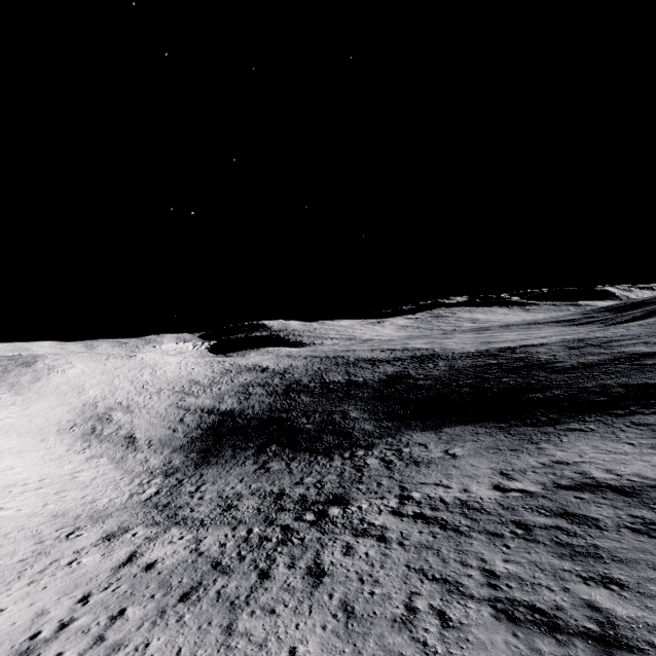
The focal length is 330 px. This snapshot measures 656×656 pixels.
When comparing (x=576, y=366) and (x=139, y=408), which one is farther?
(x=139, y=408)

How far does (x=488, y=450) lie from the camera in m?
22.3

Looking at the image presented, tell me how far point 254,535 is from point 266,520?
1.95 metres

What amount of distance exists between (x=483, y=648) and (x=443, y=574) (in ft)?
10.2

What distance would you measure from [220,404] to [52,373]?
1401 inches

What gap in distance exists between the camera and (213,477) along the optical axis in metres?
33.0

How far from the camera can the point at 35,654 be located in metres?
9.43

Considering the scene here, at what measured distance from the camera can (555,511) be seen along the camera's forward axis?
12.4 metres

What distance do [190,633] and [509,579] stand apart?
9110 mm

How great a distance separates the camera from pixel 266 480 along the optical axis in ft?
92.9

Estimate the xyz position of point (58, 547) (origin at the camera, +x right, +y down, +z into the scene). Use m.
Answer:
(-16.01, 13.07, 19.45)

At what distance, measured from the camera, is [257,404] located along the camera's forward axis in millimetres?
60259

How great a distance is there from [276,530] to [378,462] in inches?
450

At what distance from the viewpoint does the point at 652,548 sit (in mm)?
9134

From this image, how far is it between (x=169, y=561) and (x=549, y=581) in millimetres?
15309

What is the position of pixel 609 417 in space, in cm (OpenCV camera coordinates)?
(1902, 616, 2226)

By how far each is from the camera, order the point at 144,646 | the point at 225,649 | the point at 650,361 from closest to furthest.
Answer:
1. the point at 225,649
2. the point at 144,646
3. the point at 650,361

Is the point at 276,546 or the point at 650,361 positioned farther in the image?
the point at 650,361

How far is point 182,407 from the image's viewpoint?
201ft

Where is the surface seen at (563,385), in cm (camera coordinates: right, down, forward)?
(2338, 576, 3262)

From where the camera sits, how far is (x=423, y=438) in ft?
99.2

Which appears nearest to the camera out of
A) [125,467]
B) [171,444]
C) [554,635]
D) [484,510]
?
[554,635]

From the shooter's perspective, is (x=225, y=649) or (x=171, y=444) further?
(x=171, y=444)
